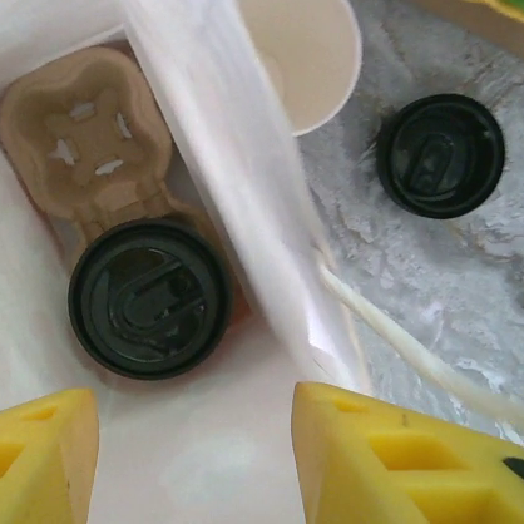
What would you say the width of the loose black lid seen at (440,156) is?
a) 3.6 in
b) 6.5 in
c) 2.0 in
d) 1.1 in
a) 3.6 in
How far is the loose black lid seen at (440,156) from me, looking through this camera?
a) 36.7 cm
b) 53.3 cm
a) 36.7 cm
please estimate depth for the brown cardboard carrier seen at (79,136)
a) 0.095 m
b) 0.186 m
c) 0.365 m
c) 0.365 m
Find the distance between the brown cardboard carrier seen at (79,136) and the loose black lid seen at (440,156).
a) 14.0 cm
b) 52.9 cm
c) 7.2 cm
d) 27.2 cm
d) 27.2 cm
